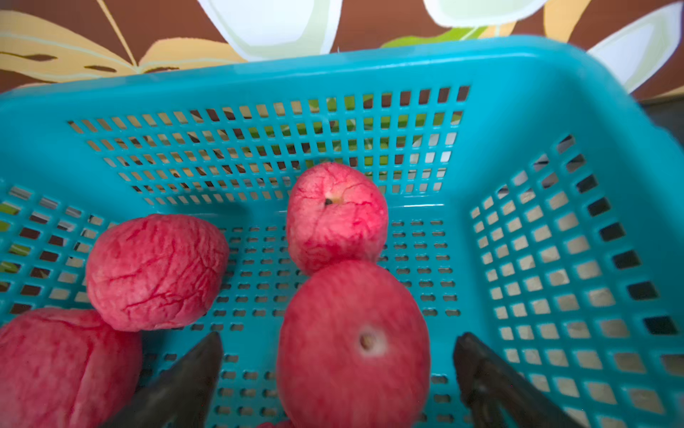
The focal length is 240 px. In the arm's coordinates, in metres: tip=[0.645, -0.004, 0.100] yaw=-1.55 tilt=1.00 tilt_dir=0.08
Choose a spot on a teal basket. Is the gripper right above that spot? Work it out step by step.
Teal basket: pixel (258, 74)
Going straight down, the gripper lands at: (340, 347)
Gap right in the picture ≈ -0.041 m
Gap up in the picture ≈ 0.122 m
Picture right, in the arm's axes = (cos(yaw), sin(yaw)) = (cos(-1.55), sin(-1.55)) = (0.021, -1.000)
Picture up, in the arm's axes = (-sin(yaw), cos(yaw)) = (1.000, 0.021)
Move = gap right · picture right + gap up · picture up = -0.041 · (0.021, -1.000) + 0.122 · (1.000, 0.021) = (0.121, 0.044) m
Target = tip + move = (0.645, -0.004) + (0.121, 0.044) = (0.766, 0.040) m
Distance to move = √(0.121² + 0.044²) = 0.129 m
Lined up (within 0.02 m)? 0.129 ≥ 0.02, so no
